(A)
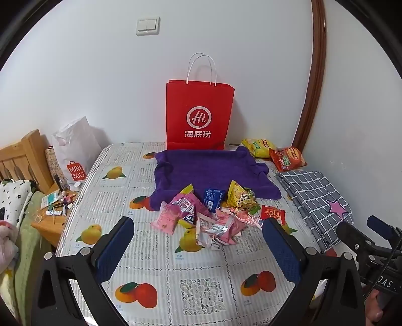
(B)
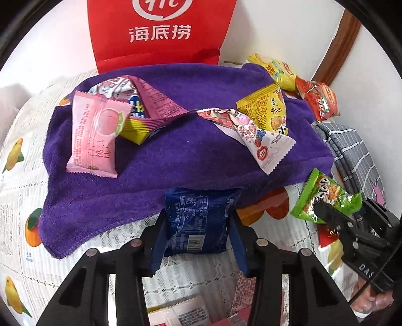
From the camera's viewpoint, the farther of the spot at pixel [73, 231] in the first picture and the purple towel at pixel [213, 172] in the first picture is the purple towel at pixel [213, 172] in the first picture.
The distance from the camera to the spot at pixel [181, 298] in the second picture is 9.8 centimeters.
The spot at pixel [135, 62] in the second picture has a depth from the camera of 19.2 centimeters.
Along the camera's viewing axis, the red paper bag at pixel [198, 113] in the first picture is 49.0 centimeters out.
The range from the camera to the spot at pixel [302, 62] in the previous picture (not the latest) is 46.9 centimeters.
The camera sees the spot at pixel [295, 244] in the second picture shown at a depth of 13.3 centimeters.
